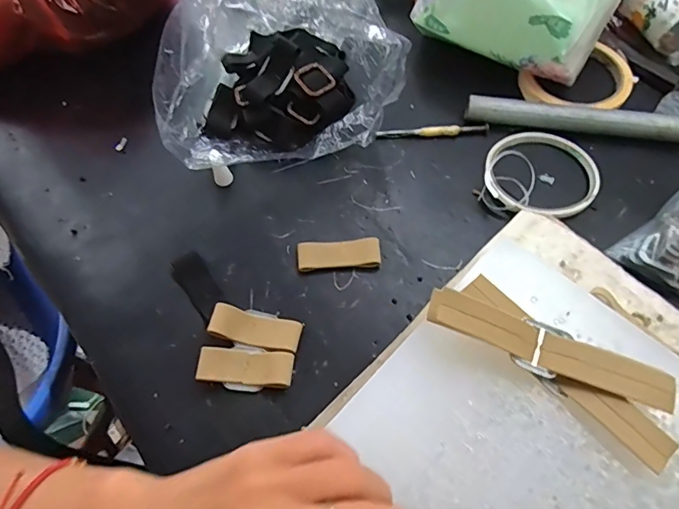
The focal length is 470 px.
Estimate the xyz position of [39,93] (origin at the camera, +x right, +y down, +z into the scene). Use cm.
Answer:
(-27.1, -14.6, 42.4)

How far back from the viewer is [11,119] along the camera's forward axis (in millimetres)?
423

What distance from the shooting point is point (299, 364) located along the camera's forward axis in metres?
0.312

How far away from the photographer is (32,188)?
382 millimetres

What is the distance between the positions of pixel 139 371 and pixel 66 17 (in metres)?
0.309

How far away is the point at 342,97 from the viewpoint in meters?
0.379

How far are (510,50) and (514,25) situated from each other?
2.2 cm

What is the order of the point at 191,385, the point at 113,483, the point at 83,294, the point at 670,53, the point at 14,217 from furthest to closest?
1. the point at 670,53
2. the point at 14,217
3. the point at 83,294
4. the point at 191,385
5. the point at 113,483

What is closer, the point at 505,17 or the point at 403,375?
the point at 403,375

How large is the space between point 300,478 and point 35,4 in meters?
0.415

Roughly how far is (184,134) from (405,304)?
211 mm

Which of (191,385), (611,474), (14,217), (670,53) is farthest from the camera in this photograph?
(670,53)

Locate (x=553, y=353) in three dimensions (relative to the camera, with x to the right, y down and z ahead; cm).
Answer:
(11.6, 5.3, 25.4)

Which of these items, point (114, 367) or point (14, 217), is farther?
point (14, 217)

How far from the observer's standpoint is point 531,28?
371mm

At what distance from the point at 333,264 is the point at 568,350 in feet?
0.530

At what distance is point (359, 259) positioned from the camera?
34.1cm

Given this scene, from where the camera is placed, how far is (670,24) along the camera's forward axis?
15.51 inches

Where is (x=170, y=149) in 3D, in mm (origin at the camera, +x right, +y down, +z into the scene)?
(-117, -72, 324)

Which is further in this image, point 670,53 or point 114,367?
point 670,53

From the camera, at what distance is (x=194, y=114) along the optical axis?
0.381 m

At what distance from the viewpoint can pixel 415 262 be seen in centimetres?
34.9

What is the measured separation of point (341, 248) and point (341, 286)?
2.8 cm
